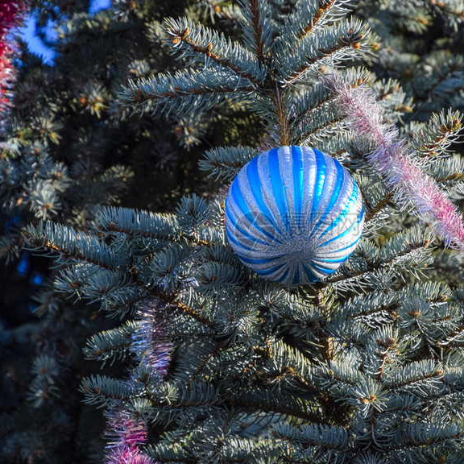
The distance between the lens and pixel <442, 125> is 83.9 cm.
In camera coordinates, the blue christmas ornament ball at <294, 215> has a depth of 77.3 cm.
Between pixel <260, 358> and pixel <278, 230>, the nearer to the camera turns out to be pixel <278, 230>.
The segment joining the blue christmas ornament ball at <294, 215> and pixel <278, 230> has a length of 2.1 cm.
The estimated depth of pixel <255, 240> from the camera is 78.1 cm.
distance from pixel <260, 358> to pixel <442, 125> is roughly 32.1 cm
